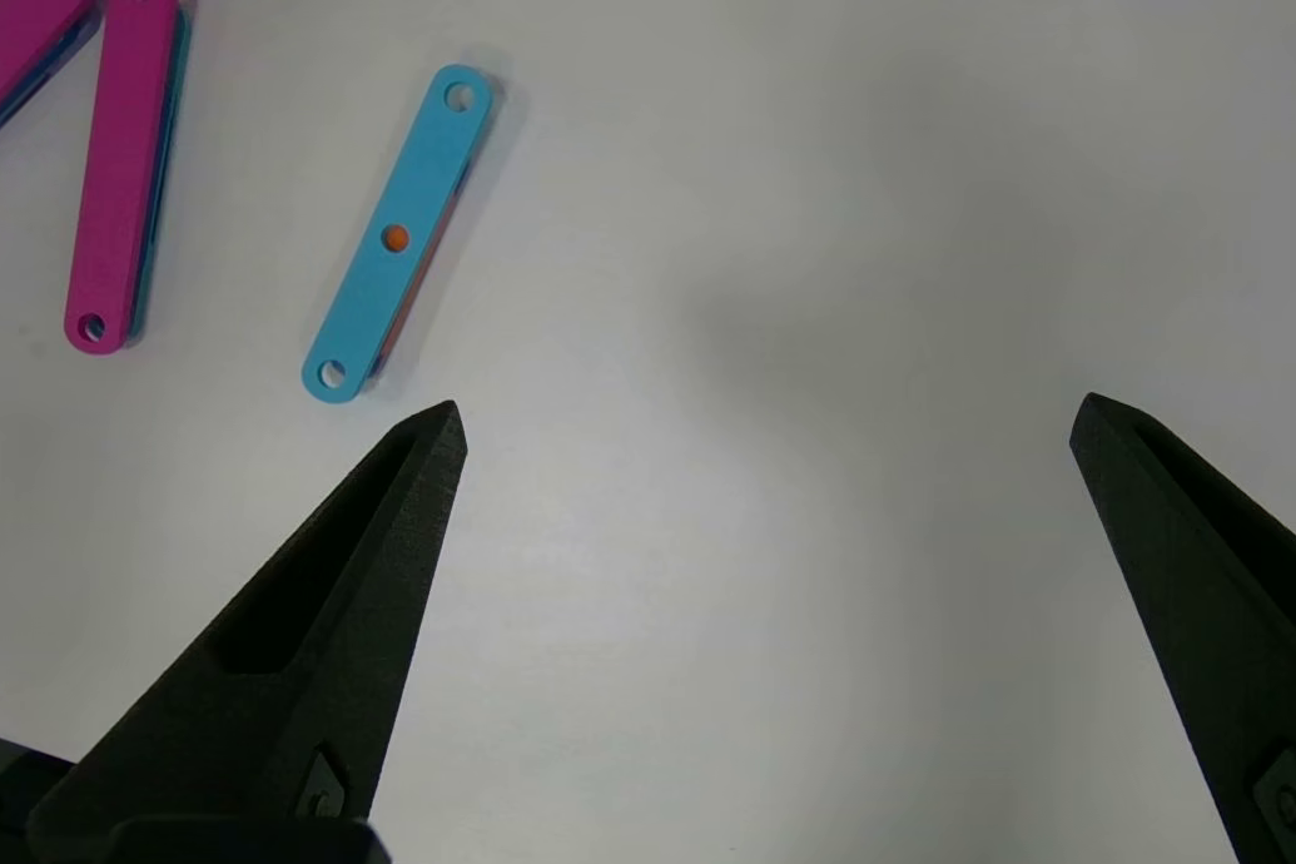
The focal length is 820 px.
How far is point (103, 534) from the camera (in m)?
0.294
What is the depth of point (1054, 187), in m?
0.275
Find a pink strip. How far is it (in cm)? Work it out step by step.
Location: (140, 48)
Endpoints: (86, 170), (151, 179)
Apparent span = √((151 − 86)² + (179 − 170)²) = 66 px
Actual span ≈ 2.2 cm
Depth = focal length × actual span ÷ apparent span = 820 × 2.2 ÷ 66 = 27.3 cm
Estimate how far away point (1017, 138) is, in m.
0.274
